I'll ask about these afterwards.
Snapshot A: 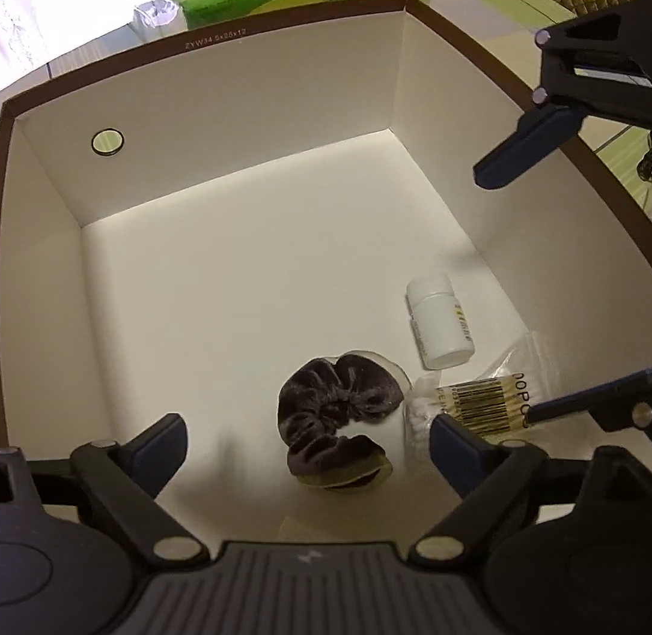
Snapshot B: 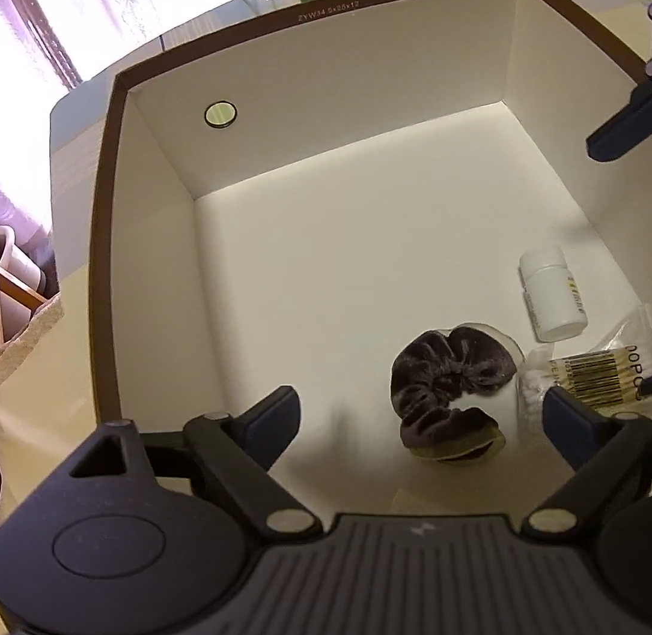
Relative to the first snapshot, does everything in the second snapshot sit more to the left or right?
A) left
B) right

B

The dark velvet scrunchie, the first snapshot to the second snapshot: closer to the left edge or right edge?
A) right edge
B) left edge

A

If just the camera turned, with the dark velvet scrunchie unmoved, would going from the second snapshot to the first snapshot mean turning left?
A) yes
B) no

B

